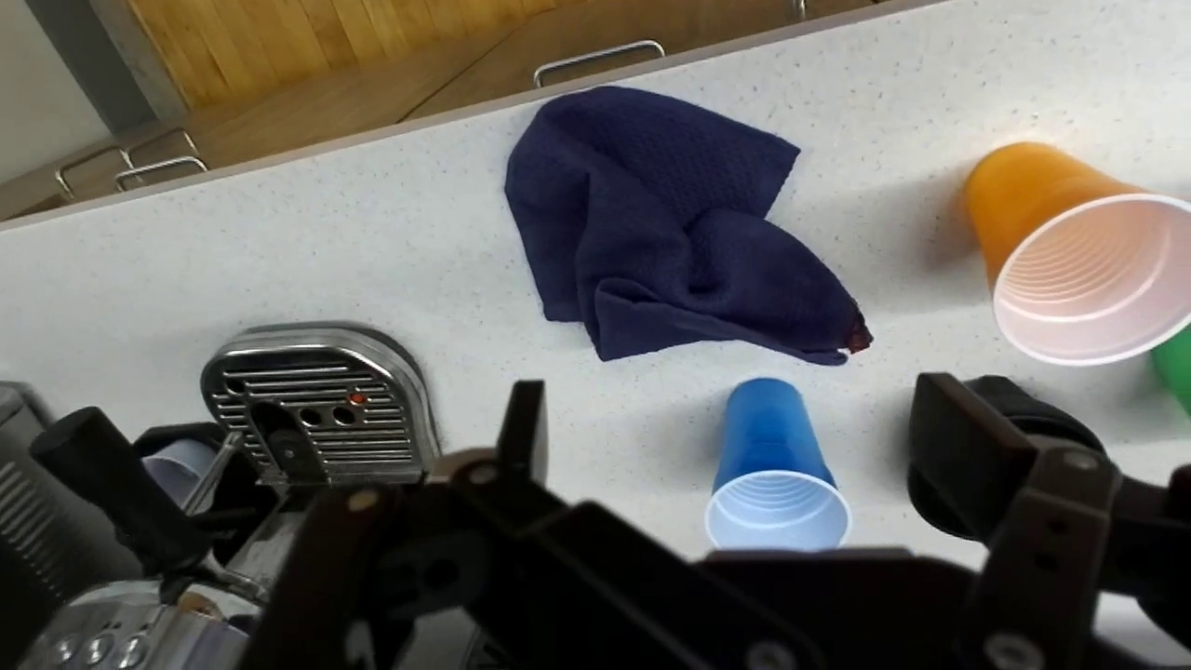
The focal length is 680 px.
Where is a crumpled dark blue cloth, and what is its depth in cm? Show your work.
Pixel: (651, 223)
Edge pixels: (686, 343), (691, 103)
Span in pixels = √((691 − 686)² + (343 − 103)²) = 240 px
Physical span ≈ 15.1 cm
Distance = focal length × physical span ÷ span in pixels = 680 × 15.1 ÷ 240 = 42.8 cm
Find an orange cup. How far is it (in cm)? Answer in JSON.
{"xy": [1042, 195], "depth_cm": 33.5}
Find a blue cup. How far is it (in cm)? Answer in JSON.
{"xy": [769, 433], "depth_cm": 45.5}
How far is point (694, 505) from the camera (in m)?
0.610
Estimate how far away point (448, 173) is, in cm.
47.2
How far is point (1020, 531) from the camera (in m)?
0.090
